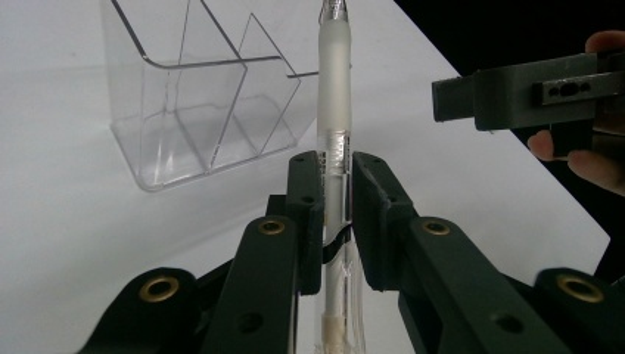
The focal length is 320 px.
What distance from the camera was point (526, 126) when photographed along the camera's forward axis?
0.124 meters

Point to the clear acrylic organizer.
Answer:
[199,89]

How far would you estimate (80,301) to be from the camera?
153mm

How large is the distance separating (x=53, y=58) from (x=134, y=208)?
0.125 metres

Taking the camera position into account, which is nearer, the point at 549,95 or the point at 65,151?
the point at 549,95

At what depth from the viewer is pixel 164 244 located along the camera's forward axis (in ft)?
0.600

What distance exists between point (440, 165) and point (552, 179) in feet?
0.765

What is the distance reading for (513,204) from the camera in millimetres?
369

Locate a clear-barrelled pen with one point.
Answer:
(333, 96)

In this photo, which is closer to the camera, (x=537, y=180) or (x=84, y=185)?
(x=84, y=185)

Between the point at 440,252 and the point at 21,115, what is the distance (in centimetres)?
23.7

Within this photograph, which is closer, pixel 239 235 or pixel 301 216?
pixel 301 216

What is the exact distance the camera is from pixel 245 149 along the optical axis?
0.715 ft

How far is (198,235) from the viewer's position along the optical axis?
194mm

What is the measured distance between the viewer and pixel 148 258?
0.175 meters

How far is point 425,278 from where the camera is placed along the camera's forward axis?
0.063 metres

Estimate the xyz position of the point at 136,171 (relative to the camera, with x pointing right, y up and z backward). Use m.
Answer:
(-0.105, 0.003, -0.189)

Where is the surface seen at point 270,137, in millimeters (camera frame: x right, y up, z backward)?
(-29, 27, -223)

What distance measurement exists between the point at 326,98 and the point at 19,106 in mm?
202
